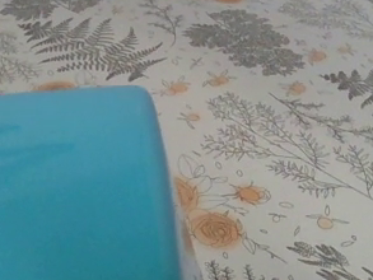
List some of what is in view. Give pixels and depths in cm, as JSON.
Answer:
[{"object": "metronome", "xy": [49, 279], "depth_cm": 4.8}]

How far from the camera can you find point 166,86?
447 millimetres

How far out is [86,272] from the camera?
0.049 meters

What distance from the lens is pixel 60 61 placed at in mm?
475

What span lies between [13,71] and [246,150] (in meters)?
0.215

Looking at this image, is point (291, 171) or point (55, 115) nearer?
point (55, 115)

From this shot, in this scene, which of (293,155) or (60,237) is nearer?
(60,237)

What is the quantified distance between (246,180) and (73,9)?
30.1 centimetres

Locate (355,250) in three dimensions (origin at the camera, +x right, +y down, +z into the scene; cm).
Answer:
(9.5, 6.2, 31.0)

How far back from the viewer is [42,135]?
64 mm

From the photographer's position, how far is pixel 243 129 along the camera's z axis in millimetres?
400

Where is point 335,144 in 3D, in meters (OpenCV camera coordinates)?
(0.103, 0.004, 0.389)

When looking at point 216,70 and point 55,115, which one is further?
point 216,70

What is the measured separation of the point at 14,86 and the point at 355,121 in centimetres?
26.8

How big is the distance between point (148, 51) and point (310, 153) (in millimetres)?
184

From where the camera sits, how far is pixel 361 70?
1.544 feet

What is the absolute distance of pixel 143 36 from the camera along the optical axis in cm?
51.4

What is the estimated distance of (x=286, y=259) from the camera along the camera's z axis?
0.998ft
